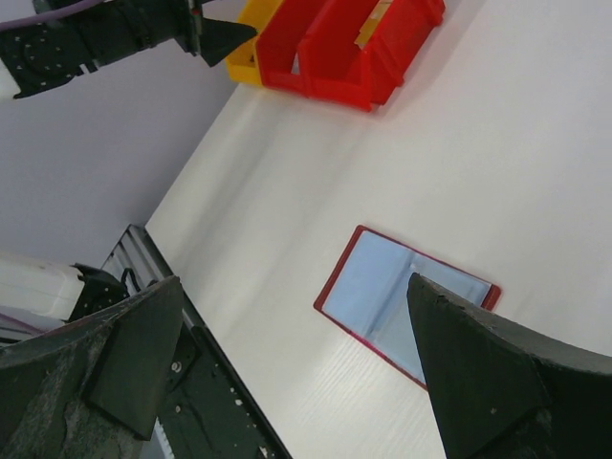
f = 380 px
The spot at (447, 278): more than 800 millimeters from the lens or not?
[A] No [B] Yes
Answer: A
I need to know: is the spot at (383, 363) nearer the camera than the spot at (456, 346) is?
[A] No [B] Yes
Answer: A
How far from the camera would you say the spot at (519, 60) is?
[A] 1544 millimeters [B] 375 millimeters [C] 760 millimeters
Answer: B
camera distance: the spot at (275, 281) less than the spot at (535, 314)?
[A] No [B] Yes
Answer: A
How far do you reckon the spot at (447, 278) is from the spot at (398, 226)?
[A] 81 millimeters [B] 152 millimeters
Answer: A
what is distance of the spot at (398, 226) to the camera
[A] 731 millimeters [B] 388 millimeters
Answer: B
